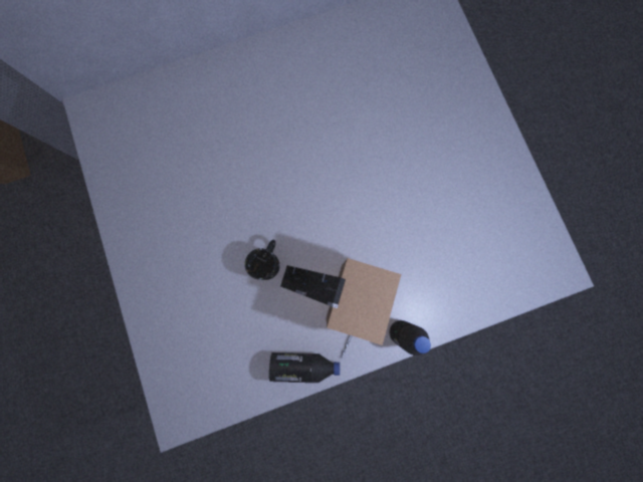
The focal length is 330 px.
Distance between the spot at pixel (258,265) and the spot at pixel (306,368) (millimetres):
268
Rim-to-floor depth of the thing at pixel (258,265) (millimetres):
69
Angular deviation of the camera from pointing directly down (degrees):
8
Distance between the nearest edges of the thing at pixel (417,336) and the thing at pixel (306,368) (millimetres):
133
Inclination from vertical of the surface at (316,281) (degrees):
31
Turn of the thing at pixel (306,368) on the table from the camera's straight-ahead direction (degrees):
87
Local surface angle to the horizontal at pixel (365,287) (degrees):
0
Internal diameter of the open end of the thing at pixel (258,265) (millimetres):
65
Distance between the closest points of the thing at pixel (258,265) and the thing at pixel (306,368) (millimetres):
168
